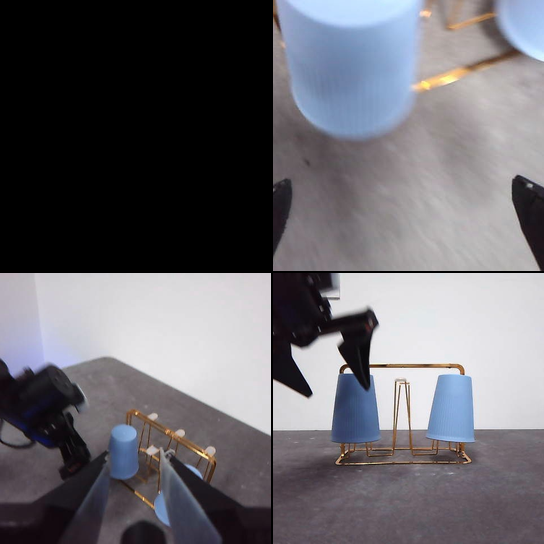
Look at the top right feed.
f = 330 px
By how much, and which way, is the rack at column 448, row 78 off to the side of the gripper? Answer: Right: 1.6 inches
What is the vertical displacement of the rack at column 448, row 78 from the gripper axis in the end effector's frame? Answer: Up: 0.3 inches
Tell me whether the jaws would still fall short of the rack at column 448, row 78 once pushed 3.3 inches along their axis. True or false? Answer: True
